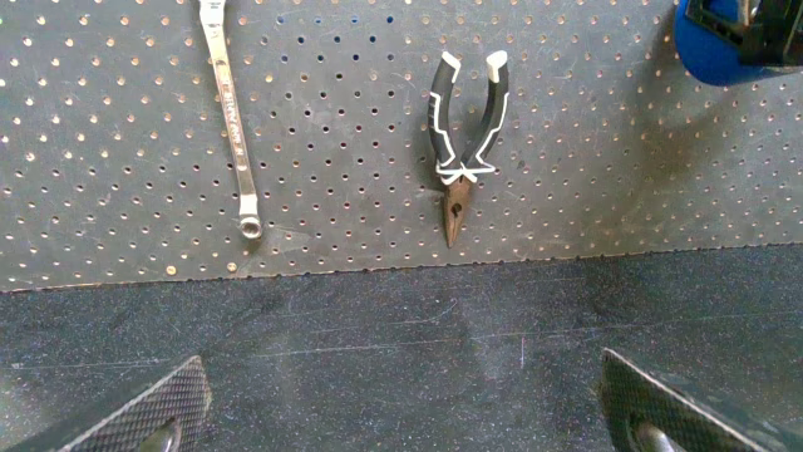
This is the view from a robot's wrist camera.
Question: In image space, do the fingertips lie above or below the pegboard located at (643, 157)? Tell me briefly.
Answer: The fingertips appear below the pegboard located at (643, 157) in the shot.

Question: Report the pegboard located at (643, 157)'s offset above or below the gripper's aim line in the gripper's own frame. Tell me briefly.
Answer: Move the gripper 0.031 metres down.

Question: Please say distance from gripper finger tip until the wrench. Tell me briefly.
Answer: Around 0.265 metres to the wrench.

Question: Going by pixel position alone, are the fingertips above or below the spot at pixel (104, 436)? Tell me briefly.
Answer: In the image, the fingertips are above the spot at pixel (104, 436).

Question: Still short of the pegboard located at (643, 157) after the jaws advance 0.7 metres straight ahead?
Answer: No

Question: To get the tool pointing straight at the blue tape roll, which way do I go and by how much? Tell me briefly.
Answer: Move the gripper 0.210 metres right and 0.054 metres up.

